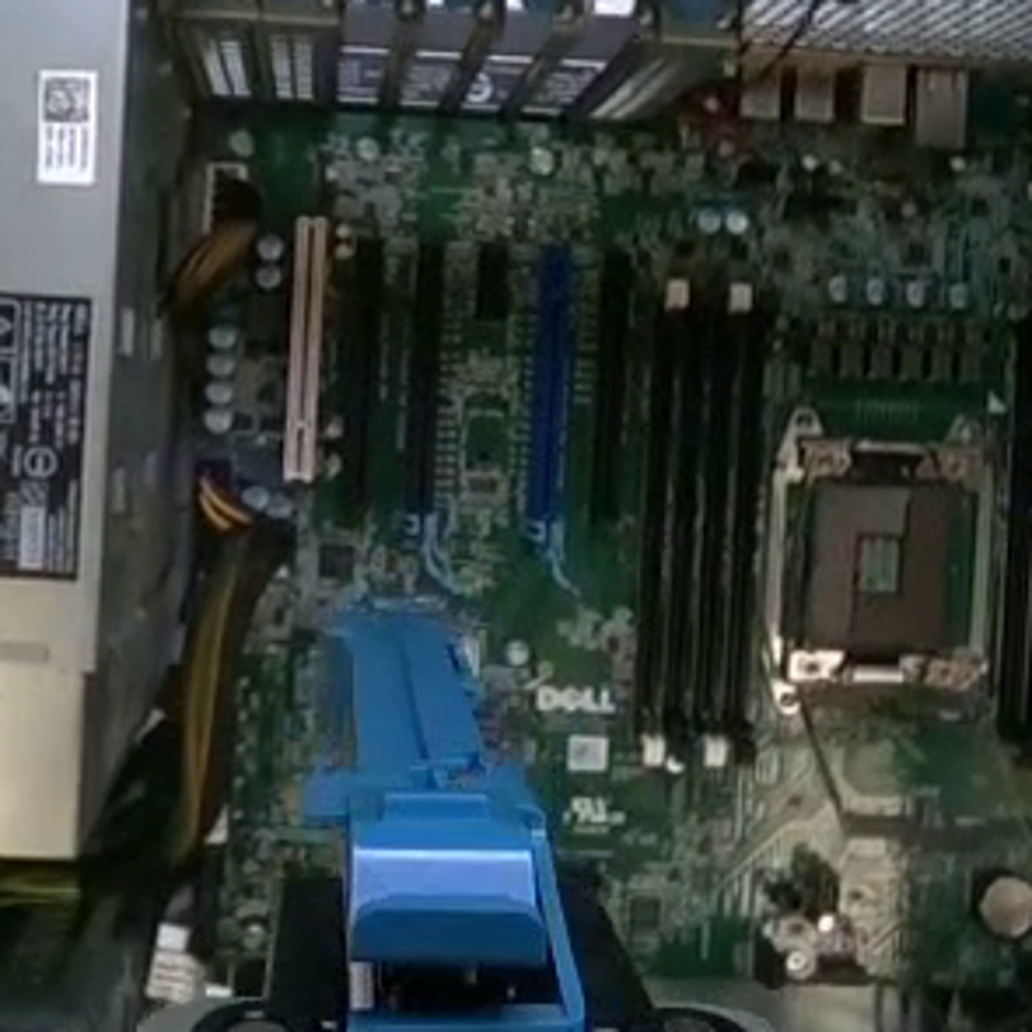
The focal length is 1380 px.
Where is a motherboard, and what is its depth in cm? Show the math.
Position in the image: (739, 411)
Edge pixels: (664, 984), (679, 117)
Size in pixels = sqrt((679 - 664)^2 + (984 - 117)^2) = 867 px
Actual size: about 29.5 cm
Distance = focal length * actual size / size in pixels = 1380 * 29.5 / 867 = 47.0 cm
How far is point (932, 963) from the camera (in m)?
0.47
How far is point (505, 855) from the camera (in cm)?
12.8
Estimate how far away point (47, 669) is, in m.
0.32
